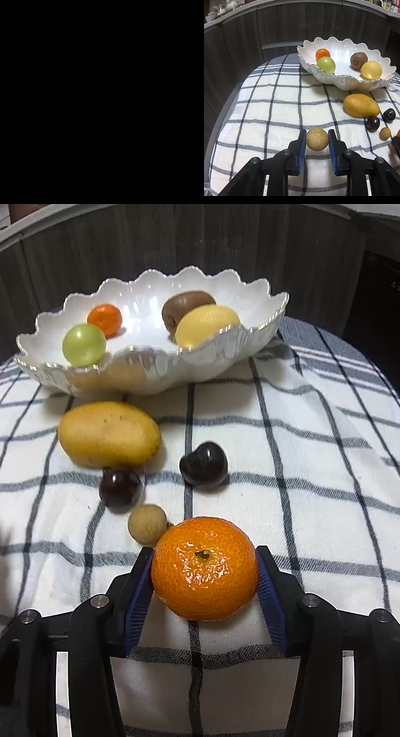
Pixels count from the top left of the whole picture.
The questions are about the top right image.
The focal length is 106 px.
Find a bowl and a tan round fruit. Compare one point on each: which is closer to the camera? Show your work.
Bowl: at (346, 84), depth ≈ 18.6 cm
Tan round fruit: at (317, 139), depth ≈ 10.0 cm
Comparison: 10.0 < 18.6
Answer: tan round fruit
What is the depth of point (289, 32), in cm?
60.1
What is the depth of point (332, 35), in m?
0.631
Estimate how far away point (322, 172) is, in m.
0.129
